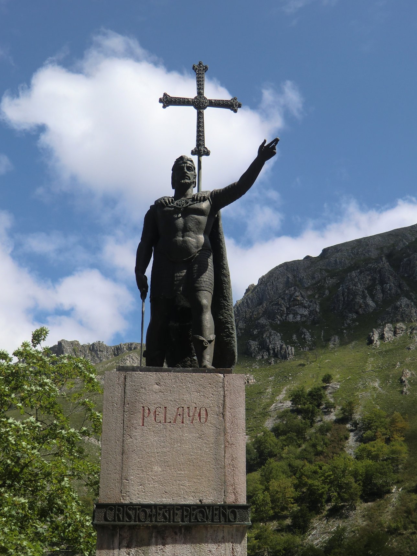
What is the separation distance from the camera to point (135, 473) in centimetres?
557

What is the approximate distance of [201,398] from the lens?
591cm

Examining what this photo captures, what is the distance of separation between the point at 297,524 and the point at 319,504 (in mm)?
3503

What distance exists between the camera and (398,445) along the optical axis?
212 ft

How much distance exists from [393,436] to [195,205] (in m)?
66.8

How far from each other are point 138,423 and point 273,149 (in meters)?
3.59

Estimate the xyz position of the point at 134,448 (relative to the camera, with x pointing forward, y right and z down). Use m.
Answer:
(5.66, -0.71, 1.64)

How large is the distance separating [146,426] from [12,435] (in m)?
8.25

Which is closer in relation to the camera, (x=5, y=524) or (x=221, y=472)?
(x=221, y=472)

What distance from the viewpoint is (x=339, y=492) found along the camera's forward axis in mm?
59021

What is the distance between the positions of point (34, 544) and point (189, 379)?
873cm

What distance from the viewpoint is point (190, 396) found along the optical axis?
5908 millimetres

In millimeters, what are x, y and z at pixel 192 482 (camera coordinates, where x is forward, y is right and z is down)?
(5596, -152, 1934)

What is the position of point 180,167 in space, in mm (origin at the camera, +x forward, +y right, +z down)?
(7501, -352, -1408)

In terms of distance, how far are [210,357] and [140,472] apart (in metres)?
1.52

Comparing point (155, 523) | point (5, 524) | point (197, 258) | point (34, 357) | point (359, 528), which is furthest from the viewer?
point (359, 528)

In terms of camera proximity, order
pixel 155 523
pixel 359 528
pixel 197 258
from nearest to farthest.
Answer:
pixel 155 523 → pixel 197 258 → pixel 359 528

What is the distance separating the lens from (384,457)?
64985 mm

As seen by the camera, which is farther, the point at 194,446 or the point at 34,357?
the point at 34,357

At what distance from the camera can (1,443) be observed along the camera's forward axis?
13172 mm

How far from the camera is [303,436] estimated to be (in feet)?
257

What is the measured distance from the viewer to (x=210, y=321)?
6784mm
